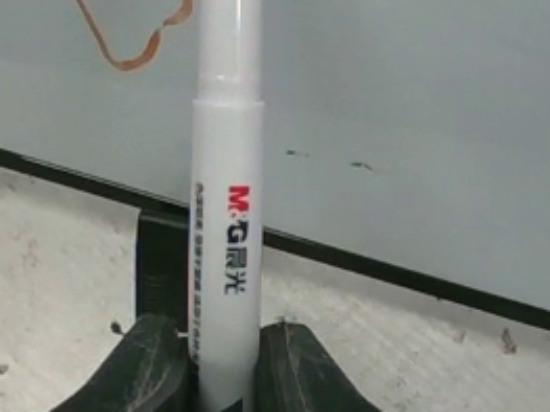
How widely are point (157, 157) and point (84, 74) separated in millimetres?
24

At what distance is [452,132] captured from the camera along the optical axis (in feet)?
0.53

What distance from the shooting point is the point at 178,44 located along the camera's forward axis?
0.544ft

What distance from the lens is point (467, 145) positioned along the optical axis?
16.2cm

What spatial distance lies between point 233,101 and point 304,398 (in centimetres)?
4.0

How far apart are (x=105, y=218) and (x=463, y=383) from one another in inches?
3.75

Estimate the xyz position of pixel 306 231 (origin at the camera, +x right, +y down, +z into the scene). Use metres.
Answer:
(0.006, 0.005, 0.193)

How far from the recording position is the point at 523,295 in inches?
7.36

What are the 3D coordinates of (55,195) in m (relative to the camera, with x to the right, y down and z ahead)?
(-0.056, -0.003, 0.229)

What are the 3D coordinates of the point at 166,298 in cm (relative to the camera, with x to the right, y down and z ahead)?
(-2.4, 2.0, 19.8)

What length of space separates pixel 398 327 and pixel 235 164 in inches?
4.19

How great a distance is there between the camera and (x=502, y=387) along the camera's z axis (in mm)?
211

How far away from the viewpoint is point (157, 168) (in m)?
0.19

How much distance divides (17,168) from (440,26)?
0.11m

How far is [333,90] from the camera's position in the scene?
0.16m

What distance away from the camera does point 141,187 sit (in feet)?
0.66

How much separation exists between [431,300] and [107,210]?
0.08 metres

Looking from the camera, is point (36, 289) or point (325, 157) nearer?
point (325, 157)

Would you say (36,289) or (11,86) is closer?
(11,86)

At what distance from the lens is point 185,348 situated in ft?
0.43
